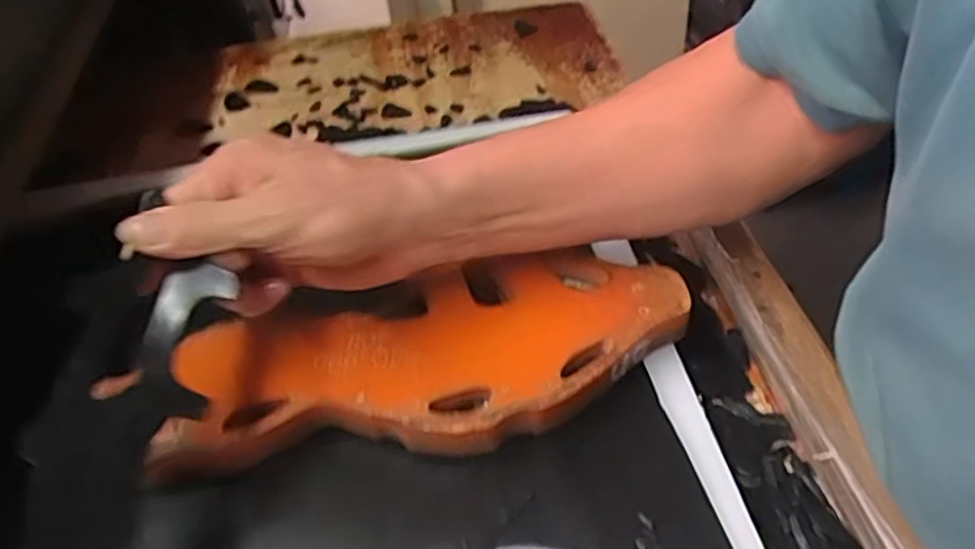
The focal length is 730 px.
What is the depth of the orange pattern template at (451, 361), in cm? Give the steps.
Opposite edges: (168, 420), (678, 337)
True size ≈ 26.6 cm
Size in the image = √((678 − 168)² + (420 − 337)²) = 517 px
Distance = focal length × true size ÷ size in the image = 730 × 26.6 ÷ 517 = 37.6 cm
